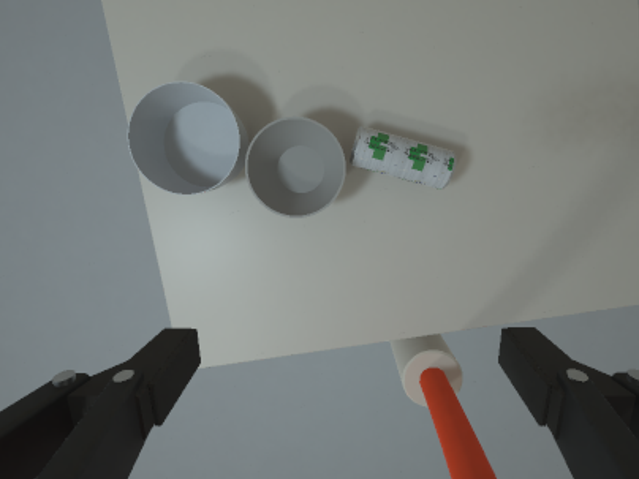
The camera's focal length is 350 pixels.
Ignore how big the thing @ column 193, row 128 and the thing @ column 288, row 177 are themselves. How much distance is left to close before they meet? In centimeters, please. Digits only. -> 0.8
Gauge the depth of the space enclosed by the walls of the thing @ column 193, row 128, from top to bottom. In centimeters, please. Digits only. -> 7.0
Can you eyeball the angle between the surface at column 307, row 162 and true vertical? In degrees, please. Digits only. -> 90
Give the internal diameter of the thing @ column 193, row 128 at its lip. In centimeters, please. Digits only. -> 13.2
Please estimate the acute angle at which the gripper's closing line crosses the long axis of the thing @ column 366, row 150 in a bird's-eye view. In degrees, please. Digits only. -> 15
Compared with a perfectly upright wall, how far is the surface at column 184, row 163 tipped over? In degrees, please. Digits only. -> 90
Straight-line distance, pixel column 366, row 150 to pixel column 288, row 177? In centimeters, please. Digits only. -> 11.9
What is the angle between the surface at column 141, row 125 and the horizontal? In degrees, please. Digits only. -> 86
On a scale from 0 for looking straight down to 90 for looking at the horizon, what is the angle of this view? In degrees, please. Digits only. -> 10
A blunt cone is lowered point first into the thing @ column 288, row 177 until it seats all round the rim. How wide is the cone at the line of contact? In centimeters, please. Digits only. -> 11.8
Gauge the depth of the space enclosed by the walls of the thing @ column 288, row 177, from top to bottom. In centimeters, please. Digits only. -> 5.7
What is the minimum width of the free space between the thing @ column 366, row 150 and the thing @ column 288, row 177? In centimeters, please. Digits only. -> 1.6
